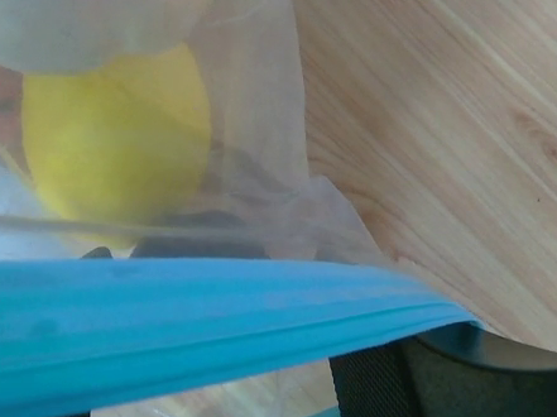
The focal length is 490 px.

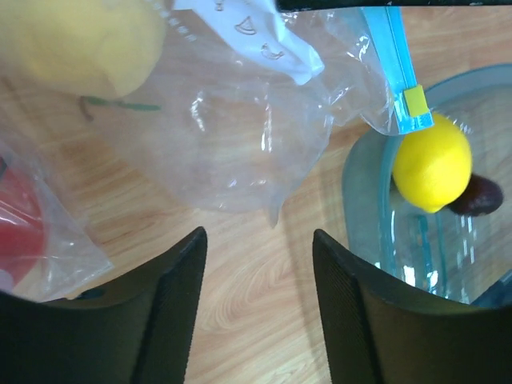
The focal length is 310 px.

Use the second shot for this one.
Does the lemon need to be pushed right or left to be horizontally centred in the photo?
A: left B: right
A
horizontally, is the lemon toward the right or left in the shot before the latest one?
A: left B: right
A
